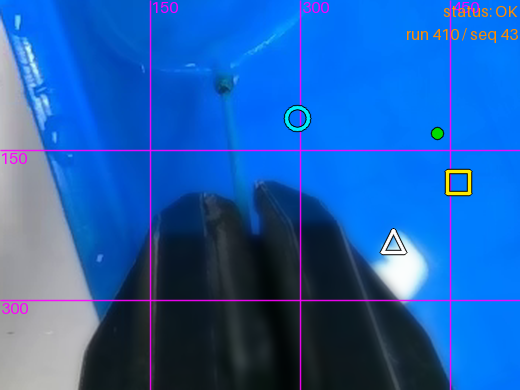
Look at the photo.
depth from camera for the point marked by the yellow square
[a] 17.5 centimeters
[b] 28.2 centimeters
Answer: a
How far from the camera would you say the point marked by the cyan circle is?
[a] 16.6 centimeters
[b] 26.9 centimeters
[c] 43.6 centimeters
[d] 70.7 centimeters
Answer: a
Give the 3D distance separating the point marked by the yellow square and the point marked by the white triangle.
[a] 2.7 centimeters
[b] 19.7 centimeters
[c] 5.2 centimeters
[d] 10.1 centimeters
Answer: a
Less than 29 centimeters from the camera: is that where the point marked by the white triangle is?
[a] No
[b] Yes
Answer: b
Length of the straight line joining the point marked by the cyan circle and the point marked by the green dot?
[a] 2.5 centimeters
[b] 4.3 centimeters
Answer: b
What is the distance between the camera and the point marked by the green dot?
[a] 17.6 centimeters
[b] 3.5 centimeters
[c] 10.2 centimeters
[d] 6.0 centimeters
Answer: a
